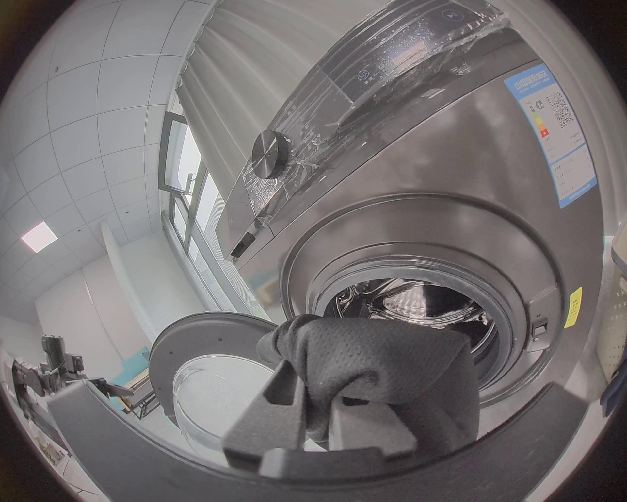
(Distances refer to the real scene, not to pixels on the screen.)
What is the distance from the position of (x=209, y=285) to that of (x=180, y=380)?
3309 mm

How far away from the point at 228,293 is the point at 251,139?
94.09 inches

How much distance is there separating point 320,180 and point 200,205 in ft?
8.43

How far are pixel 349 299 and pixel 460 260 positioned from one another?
0.49 metres

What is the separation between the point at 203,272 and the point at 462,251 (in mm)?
3650

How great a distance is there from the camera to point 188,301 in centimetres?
298.4

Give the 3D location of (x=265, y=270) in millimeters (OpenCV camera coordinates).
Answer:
(-92, 38, 313)

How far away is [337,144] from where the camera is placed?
0.14 m

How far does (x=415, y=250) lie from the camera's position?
15.8cm

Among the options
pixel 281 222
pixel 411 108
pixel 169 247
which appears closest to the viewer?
pixel 411 108

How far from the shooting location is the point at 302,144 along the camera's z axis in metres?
0.16

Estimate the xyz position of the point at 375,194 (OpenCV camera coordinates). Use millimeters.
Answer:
(58, -52, 149)

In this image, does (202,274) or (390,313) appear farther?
(202,274)

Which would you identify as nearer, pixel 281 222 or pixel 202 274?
pixel 281 222

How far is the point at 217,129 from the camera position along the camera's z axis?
938mm

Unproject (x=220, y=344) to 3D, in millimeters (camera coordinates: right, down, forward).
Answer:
(-187, 188, 286)

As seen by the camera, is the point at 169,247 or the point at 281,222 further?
the point at 169,247

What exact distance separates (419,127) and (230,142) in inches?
47.26

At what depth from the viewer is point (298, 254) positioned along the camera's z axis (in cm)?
25.0

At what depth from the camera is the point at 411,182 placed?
0.414 feet

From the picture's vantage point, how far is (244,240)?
297mm

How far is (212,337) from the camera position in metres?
0.28

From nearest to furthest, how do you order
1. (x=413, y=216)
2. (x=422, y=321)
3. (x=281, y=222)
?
(x=413, y=216) → (x=281, y=222) → (x=422, y=321)
